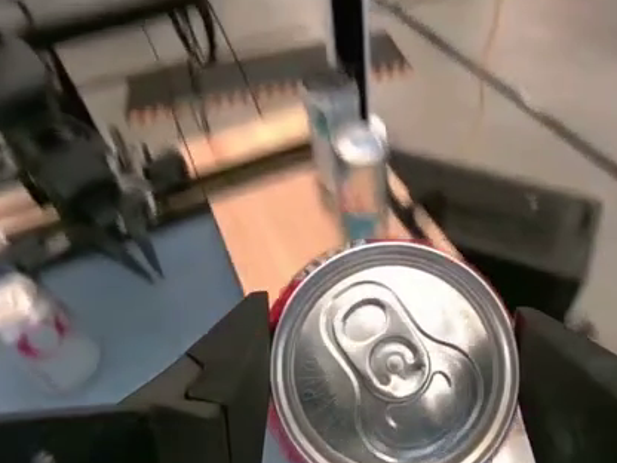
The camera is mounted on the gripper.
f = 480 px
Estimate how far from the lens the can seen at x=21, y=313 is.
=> 418 mm
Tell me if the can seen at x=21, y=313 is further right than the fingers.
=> no
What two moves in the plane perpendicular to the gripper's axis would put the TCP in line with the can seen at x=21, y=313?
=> 305 mm to the left / 146 mm down
